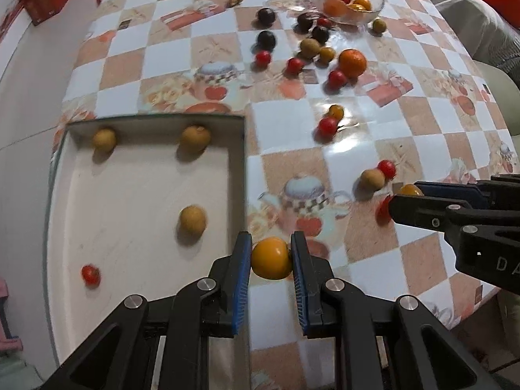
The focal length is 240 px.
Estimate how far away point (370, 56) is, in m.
0.310
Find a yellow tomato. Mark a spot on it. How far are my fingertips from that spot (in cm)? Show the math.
Where the fingertips would meet: at (271, 238), depth ≈ 13.1 cm
Yellow tomato: at (271, 258), depth ≈ 10.9 cm
Ahead = object depth - fingertip depth = 10.9 - 13.1 = -2.2 cm
Right of the fingertips ≈ 0.0 cm
Down from the fingertips ≈ 0.4 cm
Total distance = √(ahead² + right² + down²) = √((-2.2)² + 0.0² + 0.4²) = 2.2 cm
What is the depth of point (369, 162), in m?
0.257
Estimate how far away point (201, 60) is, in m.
0.274
